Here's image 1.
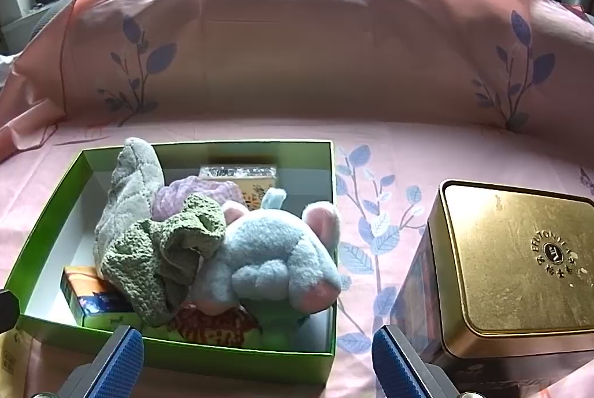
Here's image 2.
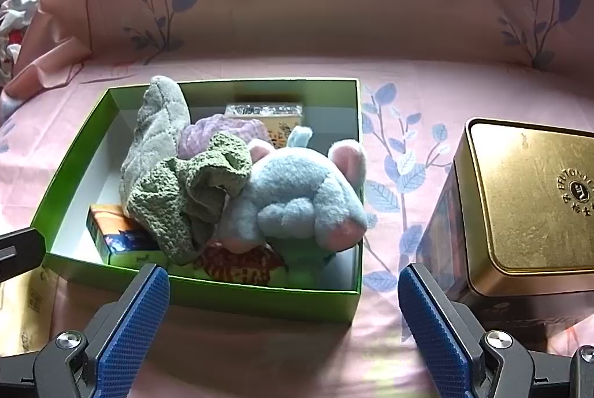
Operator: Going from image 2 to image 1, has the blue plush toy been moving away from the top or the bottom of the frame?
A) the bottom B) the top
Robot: B
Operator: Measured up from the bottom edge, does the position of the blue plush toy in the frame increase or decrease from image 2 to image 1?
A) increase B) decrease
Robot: B
